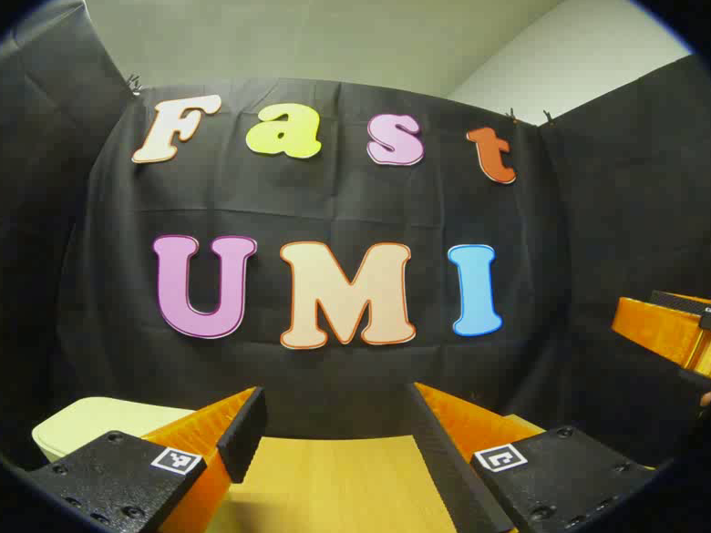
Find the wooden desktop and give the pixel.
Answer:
[320, 498]

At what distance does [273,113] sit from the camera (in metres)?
0.763

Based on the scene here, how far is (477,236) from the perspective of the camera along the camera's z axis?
796 mm

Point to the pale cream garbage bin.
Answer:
(87, 421)

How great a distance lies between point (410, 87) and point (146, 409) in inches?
102.48

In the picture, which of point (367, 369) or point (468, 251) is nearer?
point (367, 369)

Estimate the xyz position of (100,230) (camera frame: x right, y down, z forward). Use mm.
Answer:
(-772, -117, 628)

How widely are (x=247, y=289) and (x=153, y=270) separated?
0.934 ft

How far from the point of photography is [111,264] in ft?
2.072

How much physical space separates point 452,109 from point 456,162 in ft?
0.890

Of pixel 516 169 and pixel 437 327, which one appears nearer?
pixel 437 327

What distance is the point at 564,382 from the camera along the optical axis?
1.984 feet

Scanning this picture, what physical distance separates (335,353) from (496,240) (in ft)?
1.918

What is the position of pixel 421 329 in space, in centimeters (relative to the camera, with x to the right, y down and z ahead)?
(17.2, 18.5, 72.6)

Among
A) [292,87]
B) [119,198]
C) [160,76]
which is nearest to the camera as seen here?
[119,198]

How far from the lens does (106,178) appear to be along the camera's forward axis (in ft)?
2.069

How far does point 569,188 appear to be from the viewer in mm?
776

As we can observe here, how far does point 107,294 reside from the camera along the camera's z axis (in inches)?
24.66

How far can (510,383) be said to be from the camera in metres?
0.716
